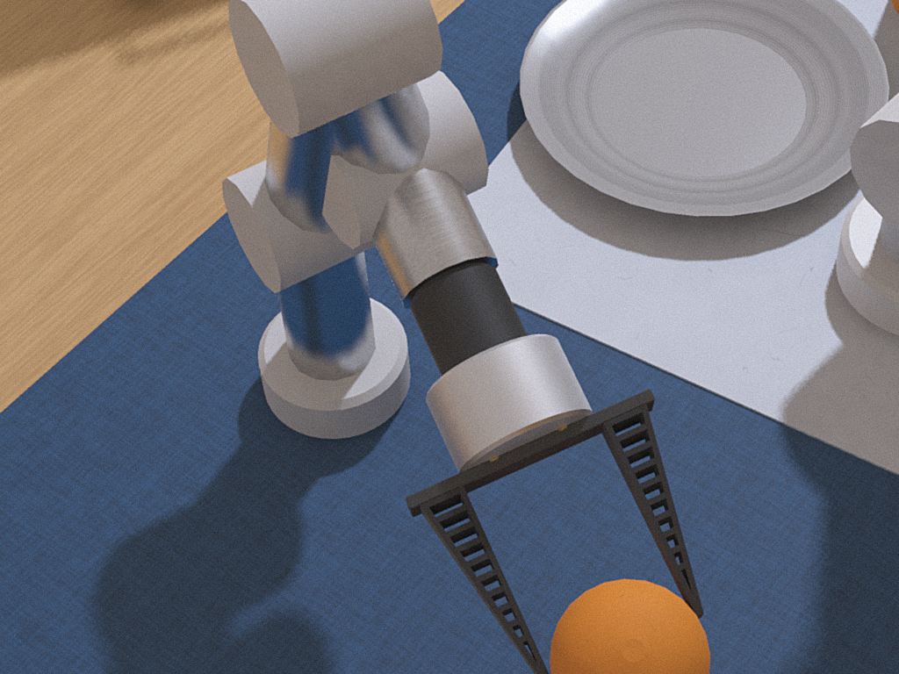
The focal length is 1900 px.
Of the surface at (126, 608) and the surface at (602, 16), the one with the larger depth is the surface at (602, 16).
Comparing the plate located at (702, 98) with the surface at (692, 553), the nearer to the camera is the surface at (692, 553).
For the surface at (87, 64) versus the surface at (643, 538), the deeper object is the surface at (87, 64).
